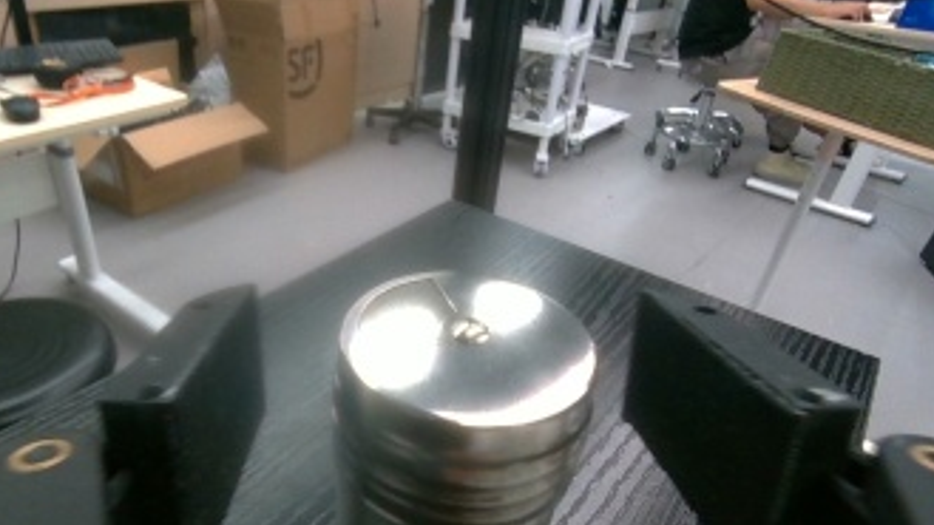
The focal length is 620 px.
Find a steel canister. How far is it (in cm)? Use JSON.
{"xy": [461, 461], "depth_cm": 8.2}
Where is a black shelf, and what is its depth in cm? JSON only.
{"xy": [608, 305], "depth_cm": 25.3}
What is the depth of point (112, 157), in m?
2.003
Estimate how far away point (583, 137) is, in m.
2.844
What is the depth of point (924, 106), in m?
1.089
